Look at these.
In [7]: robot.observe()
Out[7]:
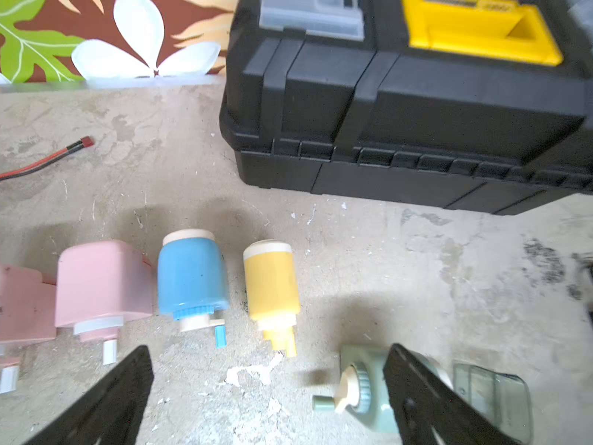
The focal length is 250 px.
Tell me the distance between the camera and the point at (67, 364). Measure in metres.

approximately 0.230 metres

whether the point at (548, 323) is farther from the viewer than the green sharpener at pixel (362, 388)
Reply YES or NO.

YES

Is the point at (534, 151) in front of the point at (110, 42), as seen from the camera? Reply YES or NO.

YES

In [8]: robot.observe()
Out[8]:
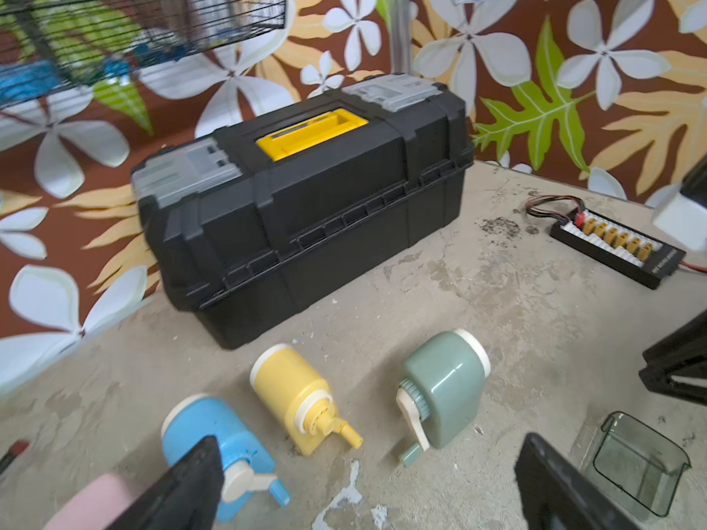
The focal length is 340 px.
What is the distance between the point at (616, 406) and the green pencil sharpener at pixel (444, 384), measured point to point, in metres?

approximately 0.183 metres

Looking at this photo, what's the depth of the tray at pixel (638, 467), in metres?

approximately 0.267 metres

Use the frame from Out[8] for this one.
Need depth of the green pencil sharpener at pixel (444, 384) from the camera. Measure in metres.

approximately 0.262 metres

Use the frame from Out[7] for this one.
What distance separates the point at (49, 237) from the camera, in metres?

approximately 0.267 metres

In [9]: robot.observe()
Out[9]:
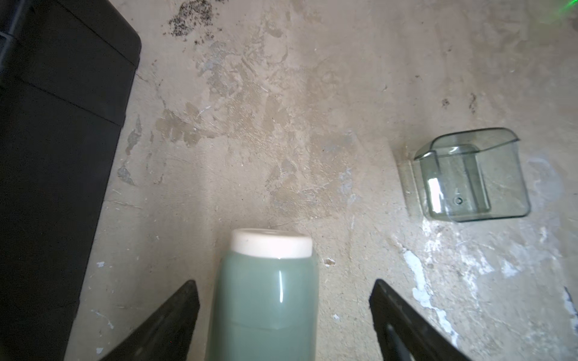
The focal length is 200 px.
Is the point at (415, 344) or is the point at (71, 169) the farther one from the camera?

the point at (71, 169)

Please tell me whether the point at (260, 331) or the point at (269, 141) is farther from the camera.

the point at (269, 141)

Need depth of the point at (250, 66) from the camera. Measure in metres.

approximately 0.216 metres

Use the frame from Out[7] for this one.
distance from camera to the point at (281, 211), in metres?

approximately 0.329 metres

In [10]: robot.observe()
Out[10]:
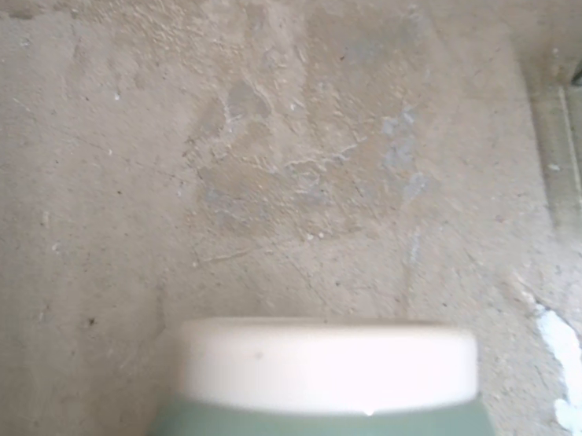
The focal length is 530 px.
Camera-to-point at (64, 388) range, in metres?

approximately 0.176 metres

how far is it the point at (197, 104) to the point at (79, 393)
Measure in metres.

approximately 0.098 metres

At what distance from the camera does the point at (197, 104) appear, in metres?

approximately 0.185 metres

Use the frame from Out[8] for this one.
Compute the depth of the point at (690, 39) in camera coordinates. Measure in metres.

approximately 0.404 metres

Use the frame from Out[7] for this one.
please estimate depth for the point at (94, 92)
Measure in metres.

approximately 0.347 metres

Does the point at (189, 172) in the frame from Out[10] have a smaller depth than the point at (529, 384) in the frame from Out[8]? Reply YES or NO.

YES

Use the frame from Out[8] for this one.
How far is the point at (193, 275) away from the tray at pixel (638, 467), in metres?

approximately 0.426 metres

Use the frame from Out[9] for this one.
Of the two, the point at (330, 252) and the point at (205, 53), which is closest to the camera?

the point at (330, 252)

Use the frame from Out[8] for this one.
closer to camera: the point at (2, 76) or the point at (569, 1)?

the point at (2, 76)

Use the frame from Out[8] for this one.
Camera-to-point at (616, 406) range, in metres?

approximately 0.301 metres

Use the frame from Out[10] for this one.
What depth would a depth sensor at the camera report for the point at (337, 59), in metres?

approximately 0.182 metres

